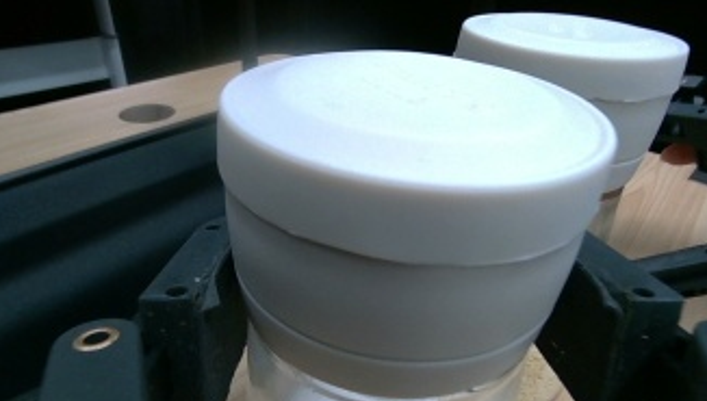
depth at the point at column 94, row 228 (inches):
9.6
camera depth of the point at column 18, row 228 (inches):
9.3
the point at column 33, row 304 depth estimate (inches):
7.6
the point at column 248, row 261 compared to the point at column 538, row 57, nearer:
point at column 248, row 261
lens-to-point at column 170, row 306 distance (inches):
2.6
the point at column 196, row 300 camera depth (inches):
2.7
